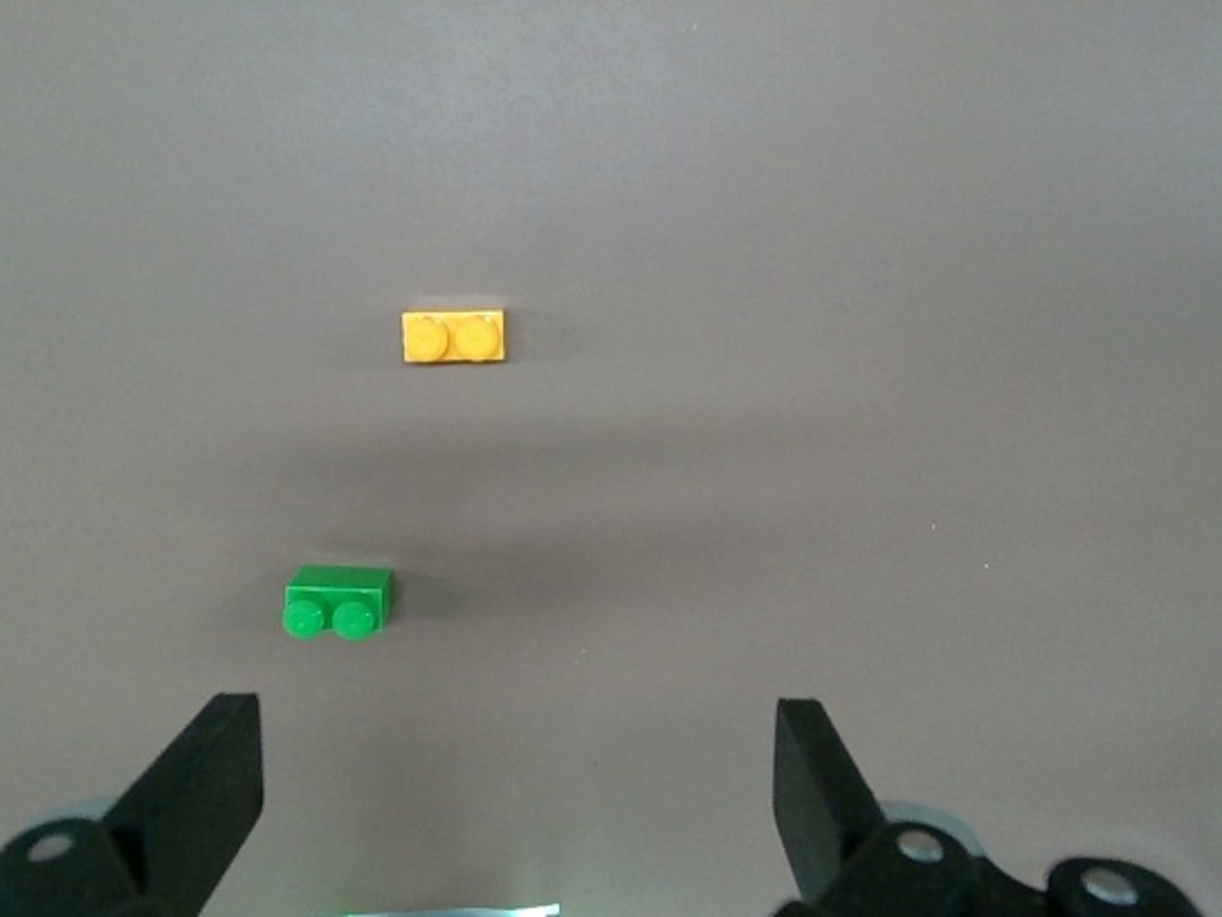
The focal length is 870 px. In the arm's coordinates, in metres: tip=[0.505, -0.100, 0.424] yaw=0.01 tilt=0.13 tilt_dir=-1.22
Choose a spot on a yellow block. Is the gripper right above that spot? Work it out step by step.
Yellow block: pixel (432, 333)
Going straight down, the gripper lands at: (532, 344)
Gap right in the image ≈ -0.061 m
Gap up in the image ≈ 0.016 m
Image right, in the arm's axes = (cos(yaw), sin(yaw)) = (cos(0.01), sin(0.01)) = (1.000, 0.010)
Image up, in the arm's axes = (-sin(yaw), cos(yaw)) = (-0.010, 1.000)
Move = gap right × image right + gap up × image up = -0.061 × (1.000, 0.010) + 0.016 × (-0.010, 1.000) = (-0.061, 0.015) m
Target = tip + move = (0.505, -0.100) + (-0.061, 0.015) = (0.444, -0.085) m
Length of the move = √((-0.061)² + 0.015²) = 0.063 m
Lined up (within 0.02 m)? 0.063 ≥ 0.02, so no
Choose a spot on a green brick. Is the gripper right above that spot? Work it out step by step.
Green brick: pixel (338, 601)
Going straight down, the gripper lands at: (532, 344)
Gap right in the image ≈ -0.133 m
Gap up in the image ≈ -0.160 m
Image right, in the arm's axes = (cos(yaw), sin(yaw)) = (cos(0.01), sin(0.01)) = (1.000, 0.010)
Image up, in the arm's axes = (-sin(yaw), cos(yaw)) = (-0.010, 1.000)
Move = gap right × image right + gap up × image up = -0.133 × (1.000, 0.010) + (-0.160) × (-0.010, 1.000) = (-0.131, -0.161) m
Target = tip + move = (0.505, -0.100) + (-0.131, -0.161) = (0.374, -0.261) m
Length of the move = √((-0.131)² + (-0.161)²) = 0.208 m
Lined up (within 0.02 m)? 0.208 ≥ 0.02, so no
